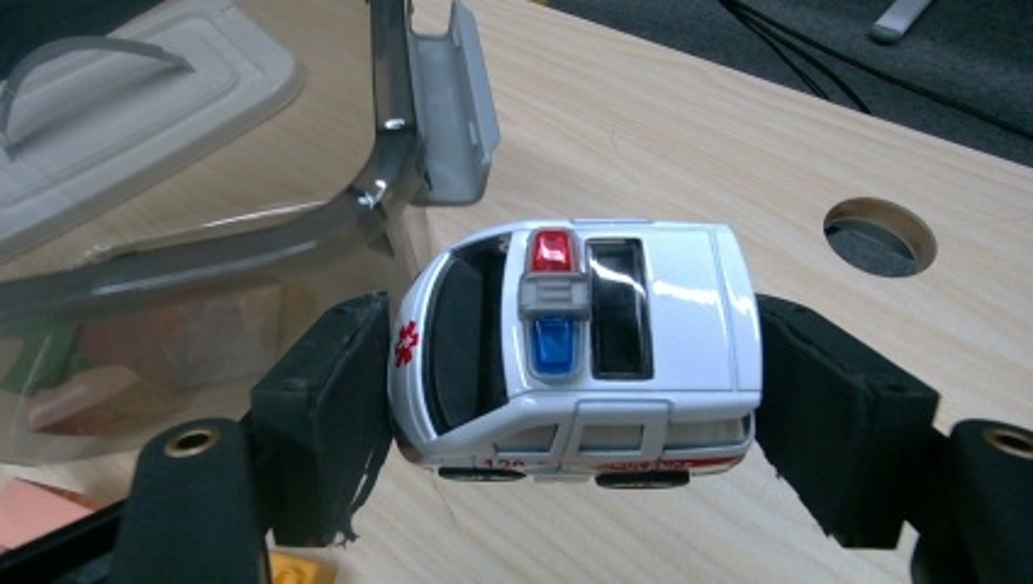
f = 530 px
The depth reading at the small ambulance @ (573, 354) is 7.4 cm.
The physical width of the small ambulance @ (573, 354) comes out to 5.7 cm.
